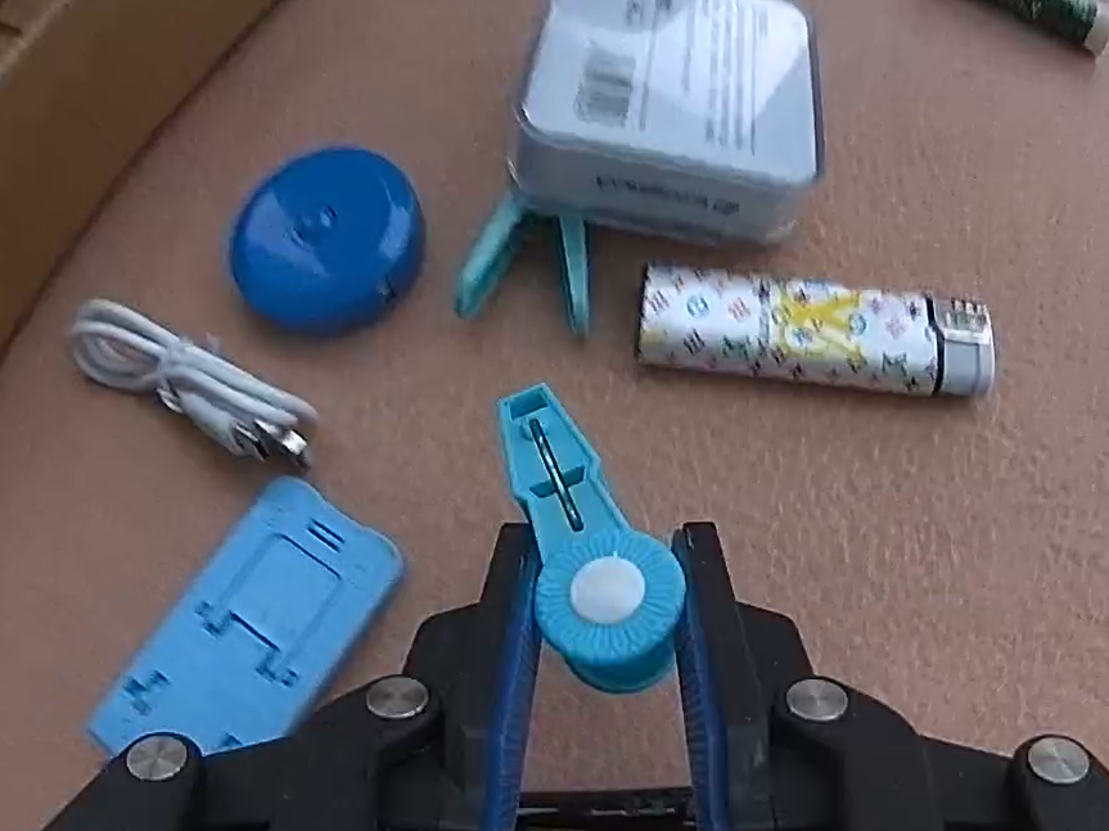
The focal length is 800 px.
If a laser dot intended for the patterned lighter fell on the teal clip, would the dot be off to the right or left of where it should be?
Left
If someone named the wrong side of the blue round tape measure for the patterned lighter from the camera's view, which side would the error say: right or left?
Left
